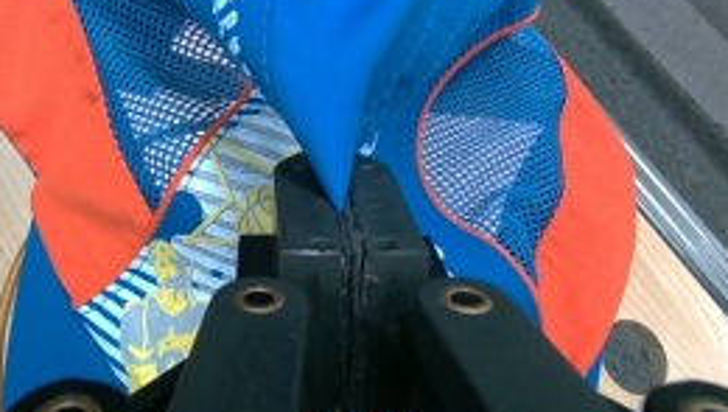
Which lies at the greater depth: the spot at 12,253 or the spot at 690,197?
Options: the spot at 12,253 | the spot at 690,197
the spot at 690,197
depth of the spot at 555,29
Options: 2599 mm | 1379 mm
1379 mm
If you stretched a string from the spot at 12,253 straight to the spot at 393,191, how long would it be?
Options: 337 mm | 115 mm | 577 mm | 197 mm
337 mm
Please tell me the depth of the spot at 474,228 as seen from the camera.
Options: 133 mm | 277 mm
133 mm
Can you measure the spot at 166,214 to the spot at 474,228?
Options: 486 mm | 249 mm | 128 mm | 65 mm
65 mm
What's the distance from my viewpoint to the spot at 166,214?
Options: 74 mm | 220 mm | 127 mm
127 mm
